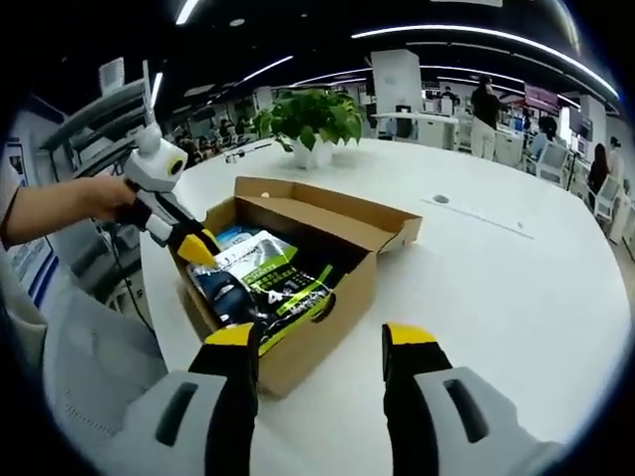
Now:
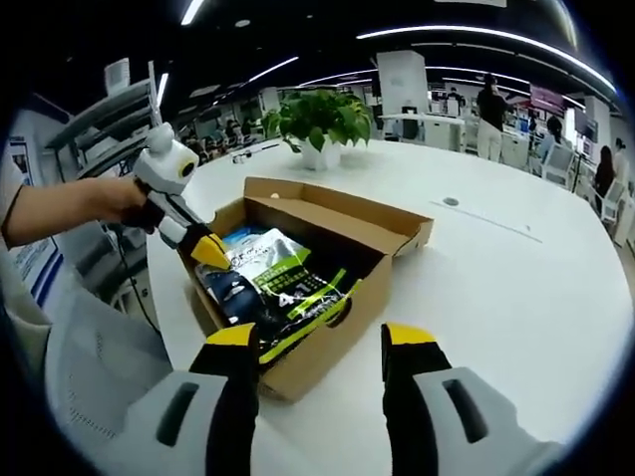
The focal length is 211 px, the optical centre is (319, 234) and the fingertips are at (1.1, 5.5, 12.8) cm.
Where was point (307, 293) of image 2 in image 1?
[295, 289]
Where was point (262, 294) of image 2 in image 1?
[252, 292]
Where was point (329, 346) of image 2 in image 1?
[315, 341]
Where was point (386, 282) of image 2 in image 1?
[371, 279]
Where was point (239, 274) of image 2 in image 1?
[229, 273]
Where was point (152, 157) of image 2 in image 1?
[141, 157]
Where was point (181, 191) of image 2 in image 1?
[172, 189]
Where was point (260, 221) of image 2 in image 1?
[250, 220]
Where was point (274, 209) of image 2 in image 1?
[263, 208]
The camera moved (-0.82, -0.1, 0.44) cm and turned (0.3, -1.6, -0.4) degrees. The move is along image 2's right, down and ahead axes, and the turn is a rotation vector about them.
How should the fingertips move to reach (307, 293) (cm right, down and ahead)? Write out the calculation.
Match in image 1: (295, 289)
Lens distortion: small
Corrected for the turn = (295, 289) rotated by (-0.3, 1.6, 0.4) degrees = (301, 290)
Parallax in x = 301 - 307 = -6 px, too small to triangulate
Estimated depth ≈ 19.2 cm
Right of the camera ≈ -1.1 cm
Down from the camera ≈ 5.6 cm
Offset = (right, down, depth) - fingertips = (-1.1, 5.6, 19.2) - (1.1, 5.5, 12.8) = (-2.2, 0.1, 6.4) cm
Between the fingers? no
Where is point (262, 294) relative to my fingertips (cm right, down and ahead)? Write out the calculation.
Match in image 1: (252, 292)
Lens distortion: small
Corrected for the turn = (252, 292) rotated by (-0.3, 1.6, 0.4) degrees = (258, 292)
Parallax in x = 258 - 262 = -4 px, too small to triangulate
Estimated depth ≈ 19.4 cm
Right of the camera ≈ -5.5 cm
Down from the camera ≈ 5.9 cm
Offset = (right, down, depth) - fingertips = (-5.5, 5.9, 19.4) - (1.1, 5.5, 12.8) = (-6.6, 0.4, 6.6) cm
Between the fingers? no
